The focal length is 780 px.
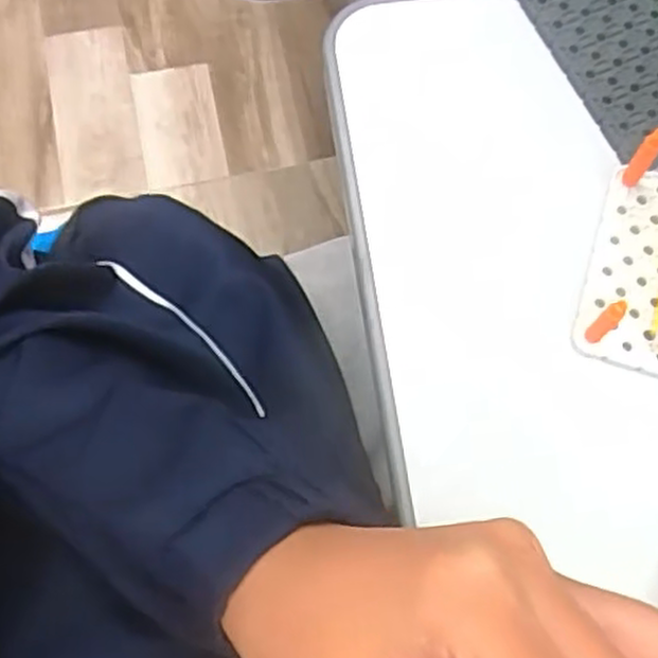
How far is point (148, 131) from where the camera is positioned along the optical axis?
3.319 feet

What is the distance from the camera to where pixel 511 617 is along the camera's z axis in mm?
164

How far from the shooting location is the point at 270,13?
1012 millimetres

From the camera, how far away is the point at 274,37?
103.8 cm

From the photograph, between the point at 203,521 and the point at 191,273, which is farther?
the point at 191,273

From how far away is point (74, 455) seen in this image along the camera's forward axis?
0.26m

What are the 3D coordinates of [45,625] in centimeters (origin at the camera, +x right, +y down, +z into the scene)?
(-9.7, 10.3, 28.1)

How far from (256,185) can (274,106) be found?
14.4 cm

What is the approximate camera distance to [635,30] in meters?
0.30

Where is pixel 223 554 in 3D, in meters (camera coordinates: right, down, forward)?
(-0.029, 0.062, 0.220)

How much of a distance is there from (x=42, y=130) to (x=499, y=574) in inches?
39.42

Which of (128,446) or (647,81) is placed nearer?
(128,446)

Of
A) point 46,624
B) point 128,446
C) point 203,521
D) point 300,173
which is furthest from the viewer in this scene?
point 300,173

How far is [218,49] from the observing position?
1068 mm

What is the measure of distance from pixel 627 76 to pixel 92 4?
0.94m

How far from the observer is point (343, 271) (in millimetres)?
461

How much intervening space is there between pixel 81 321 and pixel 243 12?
80.9cm

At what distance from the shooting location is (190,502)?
0.23 meters

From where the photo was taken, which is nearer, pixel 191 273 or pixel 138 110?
pixel 191 273

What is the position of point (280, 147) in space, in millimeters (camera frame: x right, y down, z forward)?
(-59, -226, 984)

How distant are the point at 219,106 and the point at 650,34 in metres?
0.78

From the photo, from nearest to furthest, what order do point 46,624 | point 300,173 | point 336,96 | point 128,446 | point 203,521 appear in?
1. point 203,521
2. point 128,446
3. point 46,624
4. point 336,96
5. point 300,173

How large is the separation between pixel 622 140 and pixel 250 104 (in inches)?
30.27
